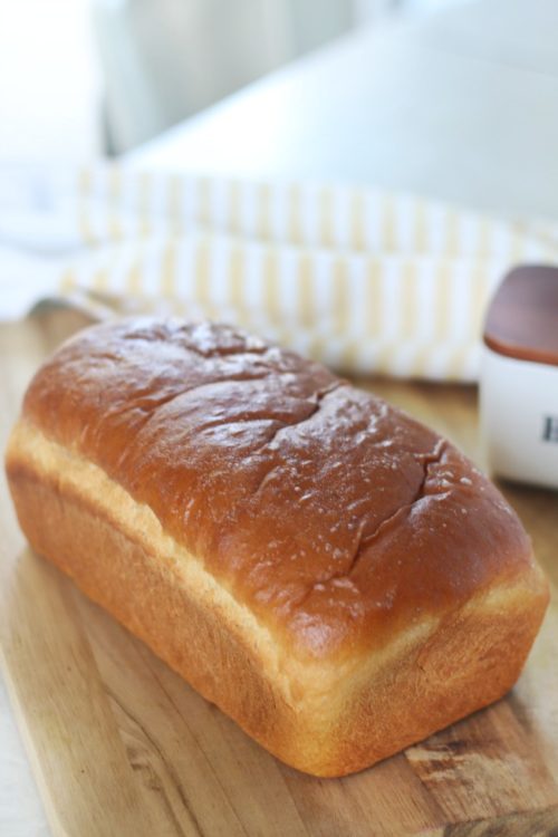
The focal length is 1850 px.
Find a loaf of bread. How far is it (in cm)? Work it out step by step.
Position in the image: (275, 538)
Endpoints: (34, 382), (507, 685)
Apparent size = sqrt((507 - 34)^2 + (685 - 382)^2) = 562 px
Physical size: about 20.0 cm
Depth = focal length * physical size / apparent size = 1850 * 20.0 / 562 = 65.8 cm
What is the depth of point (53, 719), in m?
0.671
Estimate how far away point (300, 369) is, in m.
0.728
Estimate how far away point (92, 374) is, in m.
0.723
